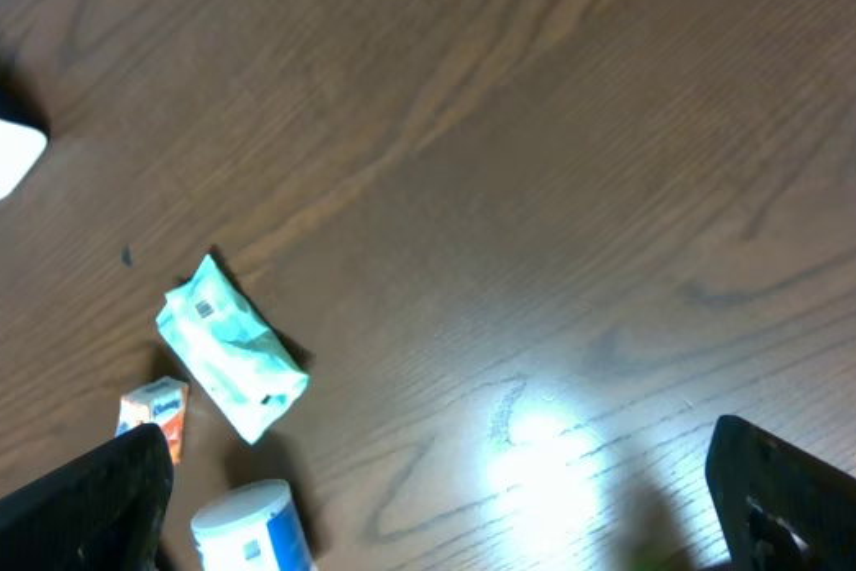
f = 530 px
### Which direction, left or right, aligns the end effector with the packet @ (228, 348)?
The answer is left.

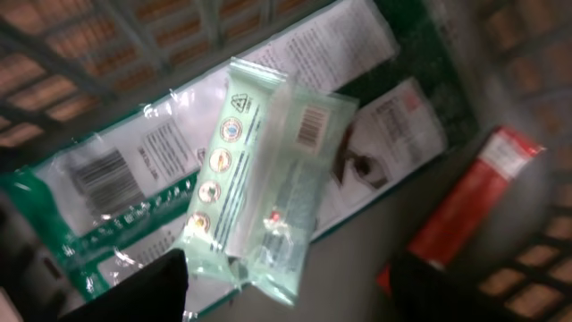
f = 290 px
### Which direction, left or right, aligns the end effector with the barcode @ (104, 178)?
The answer is left.

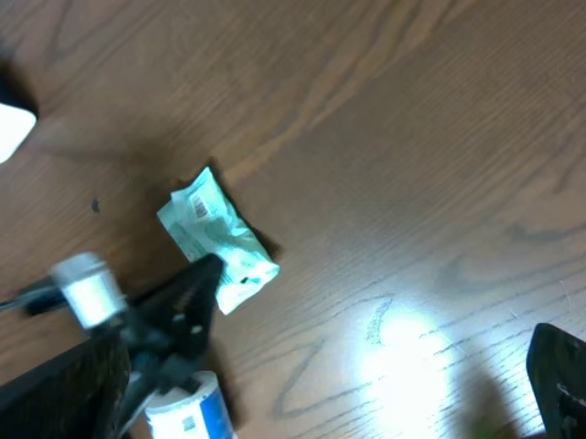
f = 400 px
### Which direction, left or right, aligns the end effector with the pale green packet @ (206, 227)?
The answer is left.

